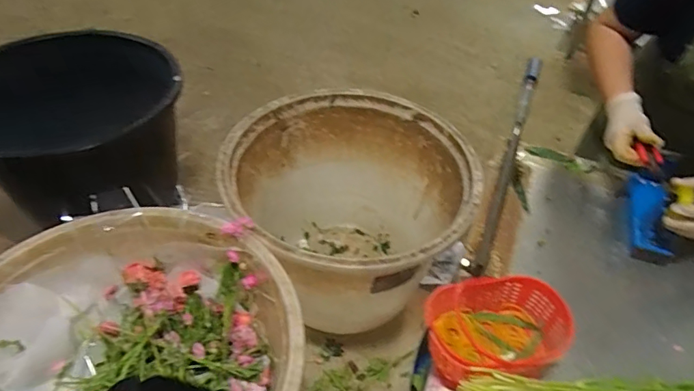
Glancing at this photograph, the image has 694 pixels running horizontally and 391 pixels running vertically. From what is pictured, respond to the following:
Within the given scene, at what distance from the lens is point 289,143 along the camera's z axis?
1633 millimetres

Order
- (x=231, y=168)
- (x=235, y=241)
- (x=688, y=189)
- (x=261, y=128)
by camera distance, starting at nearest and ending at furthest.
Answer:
1. (x=688, y=189)
2. (x=235, y=241)
3. (x=231, y=168)
4. (x=261, y=128)

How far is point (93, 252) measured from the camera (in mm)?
1172

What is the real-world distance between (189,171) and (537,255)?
172.3cm

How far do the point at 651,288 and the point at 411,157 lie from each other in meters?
0.910

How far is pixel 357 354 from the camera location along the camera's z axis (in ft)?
4.956

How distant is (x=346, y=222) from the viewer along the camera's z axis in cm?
187.1

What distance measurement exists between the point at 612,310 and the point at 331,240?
1166 millimetres

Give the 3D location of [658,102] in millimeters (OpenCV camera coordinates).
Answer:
(658, -197, 985)

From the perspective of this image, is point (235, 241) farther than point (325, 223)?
No

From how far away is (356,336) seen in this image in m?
1.548

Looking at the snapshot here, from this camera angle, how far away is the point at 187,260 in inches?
48.11

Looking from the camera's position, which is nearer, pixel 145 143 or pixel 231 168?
pixel 231 168

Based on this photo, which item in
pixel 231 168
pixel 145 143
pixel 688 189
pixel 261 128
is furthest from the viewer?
pixel 145 143

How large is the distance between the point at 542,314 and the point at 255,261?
657 mm

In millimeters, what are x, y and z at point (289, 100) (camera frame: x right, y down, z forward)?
(-190, -312, 1537)

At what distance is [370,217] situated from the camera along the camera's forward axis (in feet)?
6.076

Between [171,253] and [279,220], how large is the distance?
690 mm

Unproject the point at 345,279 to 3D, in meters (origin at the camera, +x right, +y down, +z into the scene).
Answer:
(-0.003, 0.219, 1.209)

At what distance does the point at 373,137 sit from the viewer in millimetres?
1655

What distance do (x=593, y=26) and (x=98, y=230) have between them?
1.253 meters

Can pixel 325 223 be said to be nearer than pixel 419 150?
No

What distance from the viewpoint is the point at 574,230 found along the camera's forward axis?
90.2 cm
